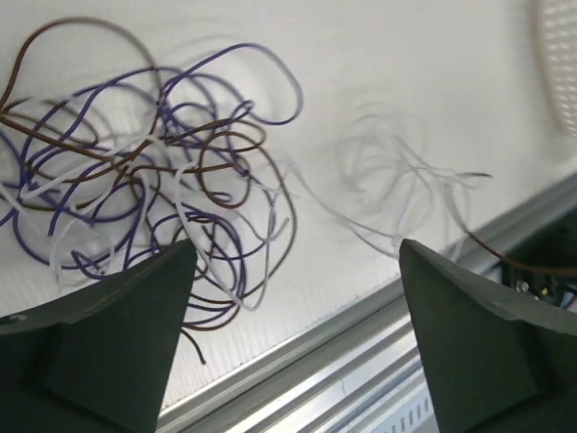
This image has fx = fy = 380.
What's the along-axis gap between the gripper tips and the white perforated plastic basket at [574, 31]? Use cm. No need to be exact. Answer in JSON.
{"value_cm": 25}
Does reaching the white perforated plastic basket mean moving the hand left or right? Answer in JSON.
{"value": "right"}
